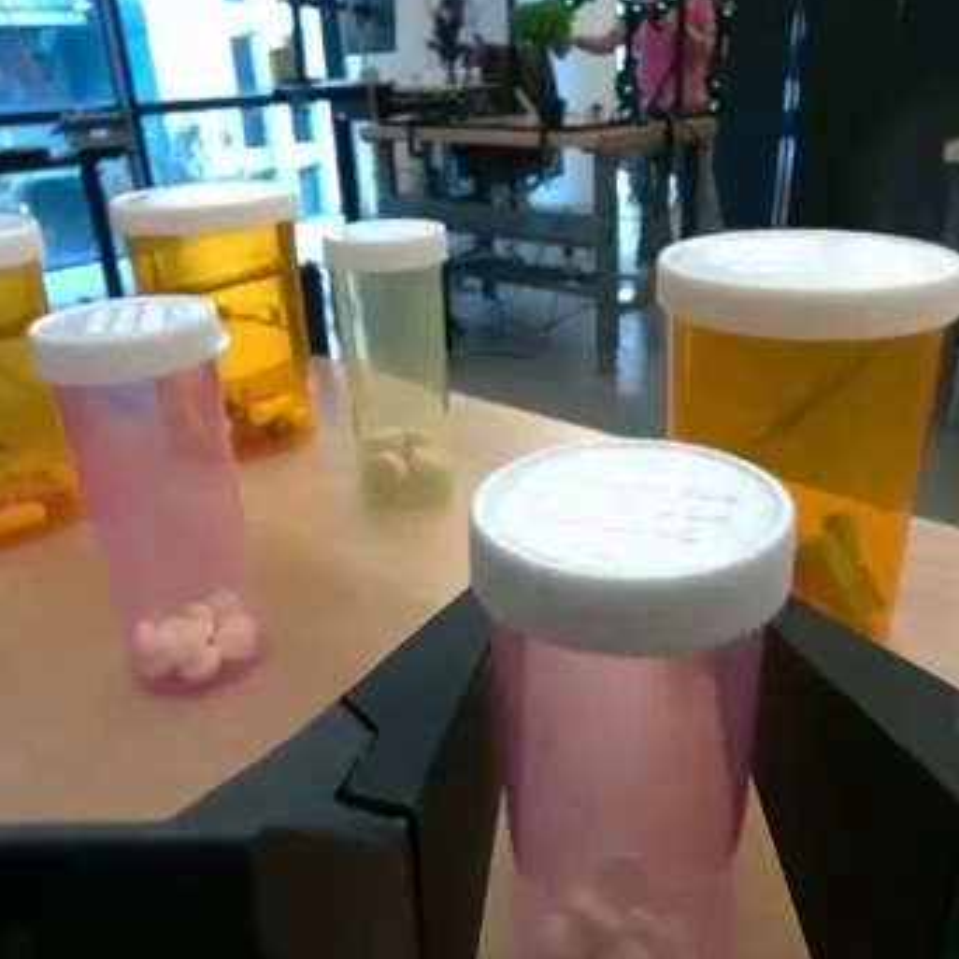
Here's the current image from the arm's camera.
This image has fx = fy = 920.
Would shoving the orange bottle at pixel <811, 399> leftward bring it closer to the middle of the picture?
Answer:
Yes.
Put a dot at the midpoint of the orange bottle at pixel <811, 399> and the smaller pink bottle at pixel <169, 483>: is the smaller pink bottle at pixel <169, 483> to the dot's left or right?
Answer:
Left.
After spinning the image a full circle, would the smaller pink bottle at pixel <169, 483> lie left or right of centre?
Answer:
Left.
